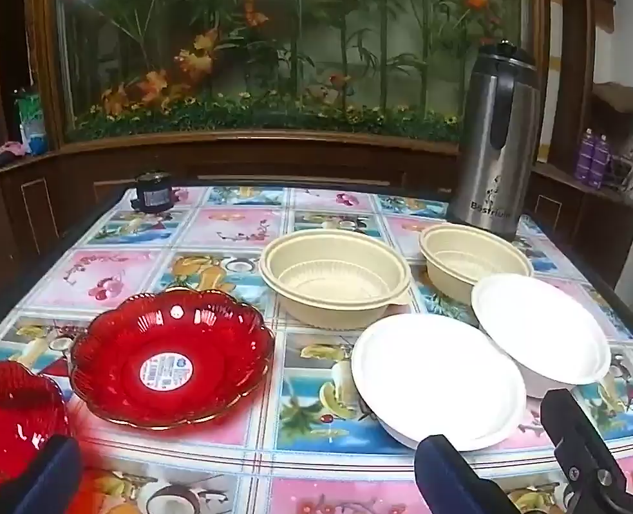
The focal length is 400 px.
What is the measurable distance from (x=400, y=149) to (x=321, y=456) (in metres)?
1.200

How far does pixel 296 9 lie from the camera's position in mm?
1136

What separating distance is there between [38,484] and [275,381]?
0.250m

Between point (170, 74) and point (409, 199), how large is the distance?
95.6cm

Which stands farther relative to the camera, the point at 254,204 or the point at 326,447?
the point at 254,204

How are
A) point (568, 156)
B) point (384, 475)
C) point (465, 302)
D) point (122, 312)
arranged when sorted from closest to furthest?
point (384, 475) < point (122, 312) < point (465, 302) < point (568, 156)

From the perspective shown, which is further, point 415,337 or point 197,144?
point 197,144

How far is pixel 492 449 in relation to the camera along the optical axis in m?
0.272

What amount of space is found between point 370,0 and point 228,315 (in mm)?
1267

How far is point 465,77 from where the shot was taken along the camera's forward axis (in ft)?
4.227

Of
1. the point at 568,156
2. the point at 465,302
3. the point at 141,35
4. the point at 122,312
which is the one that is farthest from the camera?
the point at 568,156

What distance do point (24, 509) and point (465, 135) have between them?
644 millimetres

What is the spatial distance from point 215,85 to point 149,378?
1196mm

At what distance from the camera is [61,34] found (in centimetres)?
105.0

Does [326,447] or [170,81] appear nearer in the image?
[326,447]

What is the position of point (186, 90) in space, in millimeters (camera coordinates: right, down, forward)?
(-418, -591, 1231)

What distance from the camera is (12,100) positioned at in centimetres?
109.1

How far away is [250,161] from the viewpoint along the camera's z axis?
1299 mm

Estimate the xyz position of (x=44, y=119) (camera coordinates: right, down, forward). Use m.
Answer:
(-0.940, -0.549, 1.129)

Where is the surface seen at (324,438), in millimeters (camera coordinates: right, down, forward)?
(9, 130, 264)

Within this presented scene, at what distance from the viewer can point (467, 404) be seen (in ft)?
0.942

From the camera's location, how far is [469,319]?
0.417m

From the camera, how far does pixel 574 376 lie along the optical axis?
1.012 feet
